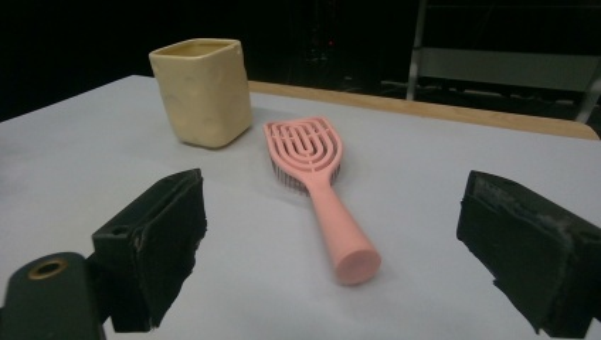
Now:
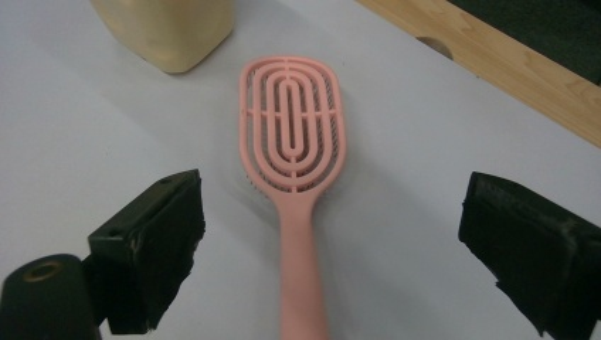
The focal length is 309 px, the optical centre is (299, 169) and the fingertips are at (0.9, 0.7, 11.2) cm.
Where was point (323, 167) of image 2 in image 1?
[330, 154]
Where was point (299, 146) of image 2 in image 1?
[310, 148]
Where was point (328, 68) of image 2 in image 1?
[320, 117]
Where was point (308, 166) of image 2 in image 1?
[319, 157]
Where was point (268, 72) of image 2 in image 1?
[281, 124]
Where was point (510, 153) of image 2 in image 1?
[466, 147]
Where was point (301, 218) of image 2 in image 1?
[323, 183]
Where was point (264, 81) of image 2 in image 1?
[279, 127]
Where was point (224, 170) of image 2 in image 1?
[259, 187]
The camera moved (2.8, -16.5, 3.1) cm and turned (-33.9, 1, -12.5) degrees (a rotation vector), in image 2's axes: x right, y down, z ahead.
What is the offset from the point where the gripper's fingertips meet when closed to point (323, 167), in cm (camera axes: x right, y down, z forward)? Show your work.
Match in image 1: (330, 154)
Lens distortion: small
Corrected for the turn = (330, 154) rotated by (33.9, -1, 12.5) degrees = (358, -50)
Shift in y = -50 - 167 = -217 px
Pixels from centre = -50 - 169 = -219 px
Depth = (focal length * move down - pixels from centre * move ahead) / shift = (309 * (-16.5) - (-219) * 3.1) / (-217) = (-5098.5 - (-678.9)) / (-217) = -4419.6 / (-217) = 20.4 cm
Right of the camera = (x - centre x) * depth / focal length = (323 - 299) * 20.4 / 309 = 1.6 cm
Down from the camera = (y - centre y) * depth / focal length = (167 - 169) * 20.4 / 309 = -0.1 cm
Offset = (right, down, depth) - fingertips = (1.6, -0.1, 20.4) - (0.9, 0.7, 11.2) = (0.7, -0.8, 9.2) cm
Is that point where the fingertips would close? no
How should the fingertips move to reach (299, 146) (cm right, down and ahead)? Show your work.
Match in image 1: (310, 148)
Lens distortion: small
Corrected for the turn = (310, 148) rotated by (33.9, -1, 12.5) degrees = (336, -65)
Shift in y = -65 - 146 = -211 px
Pixels from centre = -65 - 169 = -234 px
Depth = (focal length * move down - pixels from centre * move ahead) / shift = (309 * (-16.5) - (-234) * 3.1) / (-211) = (-5098.5 - (-725.4)) / (-211) = -4373.1 / (-211) = 20.7 cm
Right of the camera = (x - centre x) * depth / focal length = (299 - 299) * 20.7 / 309 = 0.0 cm
Down from the camera = (y - centre y) * depth / focal length = (146 - 169) * 20.7 / 309 = -1.5 cm
Offset = (right, down, depth) - fingertips = (0.0, -1.5, 20.7) - (0.9, 0.7, 11.2) = (-0.9, -2.2, 9.5) cm
Is that point where the fingertips would close? no
